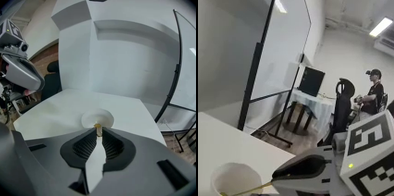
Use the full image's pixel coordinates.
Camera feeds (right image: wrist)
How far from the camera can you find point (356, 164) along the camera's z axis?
130mm

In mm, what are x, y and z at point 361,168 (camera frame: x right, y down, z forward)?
(67, 64, 127)

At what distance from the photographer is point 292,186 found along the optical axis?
0.17 metres

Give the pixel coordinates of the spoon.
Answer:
(251,190)

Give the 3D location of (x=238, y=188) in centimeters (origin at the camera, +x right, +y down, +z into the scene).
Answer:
(-11.2, 19.3, 23.5)

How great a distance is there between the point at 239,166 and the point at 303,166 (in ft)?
0.43

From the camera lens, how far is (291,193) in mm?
175

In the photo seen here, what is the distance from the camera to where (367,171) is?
0.13 m

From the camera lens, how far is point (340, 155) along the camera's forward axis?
0.621 ft

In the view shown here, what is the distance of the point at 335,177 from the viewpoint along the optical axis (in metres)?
0.17

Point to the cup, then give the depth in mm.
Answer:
(236, 179), 238 mm

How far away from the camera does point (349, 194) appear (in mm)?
143

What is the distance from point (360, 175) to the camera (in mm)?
128
